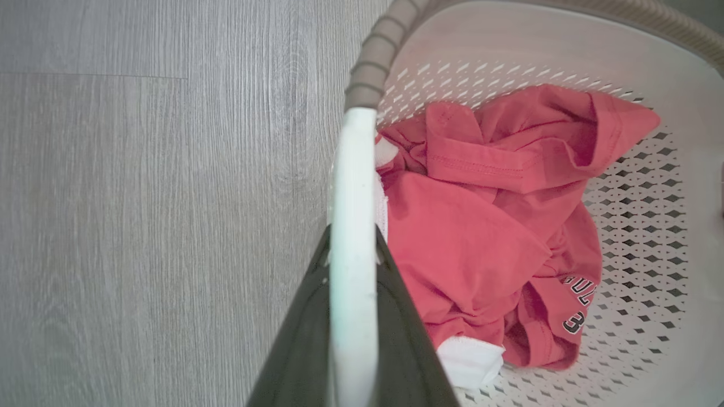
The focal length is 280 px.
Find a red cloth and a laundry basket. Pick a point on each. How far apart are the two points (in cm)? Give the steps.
Red cloth: pixel (494, 239), depth ≈ 18.1 cm
Laundry basket: pixel (619, 47), depth ≈ 13.8 cm
Difference across the image ≈ 11.8 cm
Depth difference = 18.1 - 13.8 = 4.3 cm
Total distance = √(difference across the image² + depth difference²) = √(11.8² + 4.3²) = 12.6 cm
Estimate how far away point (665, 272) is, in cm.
20.9
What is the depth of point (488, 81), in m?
0.17
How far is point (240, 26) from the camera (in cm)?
30.0
